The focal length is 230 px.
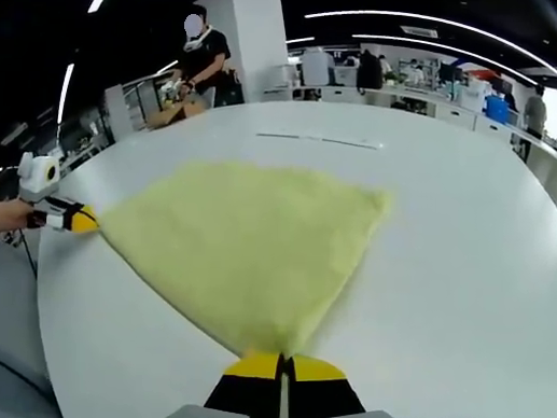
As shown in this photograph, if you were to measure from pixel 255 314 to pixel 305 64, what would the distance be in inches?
100.76

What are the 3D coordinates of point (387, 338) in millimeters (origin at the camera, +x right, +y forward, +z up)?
(69, 114, -78)

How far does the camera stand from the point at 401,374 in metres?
0.092

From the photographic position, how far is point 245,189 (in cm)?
27.3

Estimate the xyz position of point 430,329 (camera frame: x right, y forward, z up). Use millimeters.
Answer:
(102, 111, -75)

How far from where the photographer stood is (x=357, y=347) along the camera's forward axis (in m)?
0.113

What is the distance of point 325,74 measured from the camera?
6.798ft

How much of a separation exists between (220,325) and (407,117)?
2.726ft

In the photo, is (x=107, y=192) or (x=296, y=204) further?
(x=107, y=192)

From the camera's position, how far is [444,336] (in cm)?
10.3

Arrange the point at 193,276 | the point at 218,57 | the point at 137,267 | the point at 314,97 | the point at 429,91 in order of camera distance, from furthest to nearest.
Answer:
the point at 429,91
the point at 314,97
the point at 218,57
the point at 137,267
the point at 193,276

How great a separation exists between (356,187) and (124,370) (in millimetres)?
292

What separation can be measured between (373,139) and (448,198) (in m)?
0.243

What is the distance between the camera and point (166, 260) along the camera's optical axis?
188 millimetres

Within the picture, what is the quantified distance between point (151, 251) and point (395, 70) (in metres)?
5.929

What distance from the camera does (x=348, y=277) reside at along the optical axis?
0.151 metres

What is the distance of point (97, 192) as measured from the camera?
0.451m

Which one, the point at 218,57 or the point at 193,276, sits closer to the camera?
the point at 193,276

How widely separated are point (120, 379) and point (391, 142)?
0.542 m

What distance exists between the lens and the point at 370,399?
84 mm

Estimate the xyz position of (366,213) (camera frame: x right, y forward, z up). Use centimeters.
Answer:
(8.6, 21.1, -0.3)

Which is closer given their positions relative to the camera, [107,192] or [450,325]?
[450,325]

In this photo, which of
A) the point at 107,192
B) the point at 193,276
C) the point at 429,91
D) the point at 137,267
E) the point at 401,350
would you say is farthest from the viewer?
the point at 429,91
